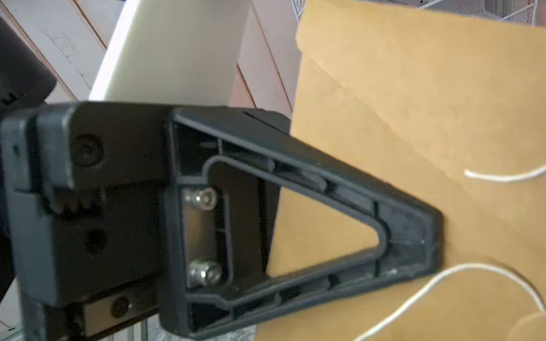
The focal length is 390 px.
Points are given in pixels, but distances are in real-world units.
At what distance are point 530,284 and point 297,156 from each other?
0.202 ft

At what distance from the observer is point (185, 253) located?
117 mm

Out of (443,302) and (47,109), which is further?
(47,109)

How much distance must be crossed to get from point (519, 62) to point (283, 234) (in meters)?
0.076

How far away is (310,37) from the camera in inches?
4.08

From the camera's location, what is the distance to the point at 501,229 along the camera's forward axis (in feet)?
0.252

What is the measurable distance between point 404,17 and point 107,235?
0.090 metres

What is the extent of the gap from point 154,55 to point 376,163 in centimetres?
7.3

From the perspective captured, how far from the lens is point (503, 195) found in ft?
0.243

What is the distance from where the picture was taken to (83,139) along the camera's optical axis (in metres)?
0.104

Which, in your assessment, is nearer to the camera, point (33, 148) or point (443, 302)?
point (443, 302)

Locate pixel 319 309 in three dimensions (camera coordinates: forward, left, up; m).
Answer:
(0.112, -0.014, -0.038)

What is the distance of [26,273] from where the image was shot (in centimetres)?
11.3

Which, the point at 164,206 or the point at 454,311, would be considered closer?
the point at 454,311

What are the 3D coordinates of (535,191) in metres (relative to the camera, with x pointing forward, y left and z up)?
(0.069, -0.053, -0.004)

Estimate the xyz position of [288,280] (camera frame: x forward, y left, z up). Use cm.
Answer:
(10.8, -0.5, -2.8)

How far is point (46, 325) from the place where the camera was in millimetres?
113

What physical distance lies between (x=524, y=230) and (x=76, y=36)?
563 mm

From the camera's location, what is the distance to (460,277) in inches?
3.28

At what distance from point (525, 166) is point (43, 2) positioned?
22.14 inches

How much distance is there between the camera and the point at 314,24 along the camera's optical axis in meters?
0.102
